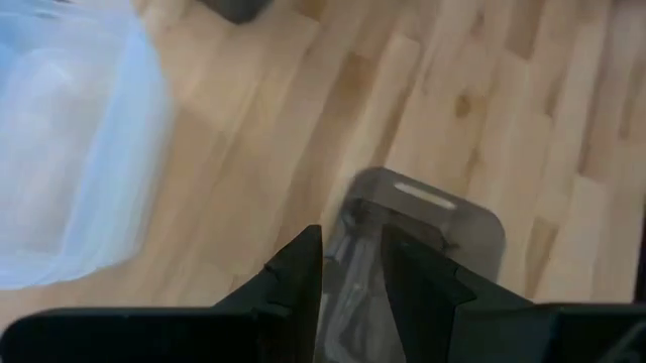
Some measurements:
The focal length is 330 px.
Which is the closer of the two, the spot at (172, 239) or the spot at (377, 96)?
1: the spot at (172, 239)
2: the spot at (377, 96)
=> 1
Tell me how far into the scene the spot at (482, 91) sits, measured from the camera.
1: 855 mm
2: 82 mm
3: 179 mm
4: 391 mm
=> 4
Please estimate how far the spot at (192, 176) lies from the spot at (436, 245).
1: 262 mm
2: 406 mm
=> 1
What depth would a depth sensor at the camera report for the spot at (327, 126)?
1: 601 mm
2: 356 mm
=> 2
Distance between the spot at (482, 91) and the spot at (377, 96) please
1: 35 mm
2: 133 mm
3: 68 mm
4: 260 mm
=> 2
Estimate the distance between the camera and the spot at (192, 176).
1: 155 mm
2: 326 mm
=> 2
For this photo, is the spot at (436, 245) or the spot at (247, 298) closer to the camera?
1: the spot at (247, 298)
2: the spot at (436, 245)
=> 1
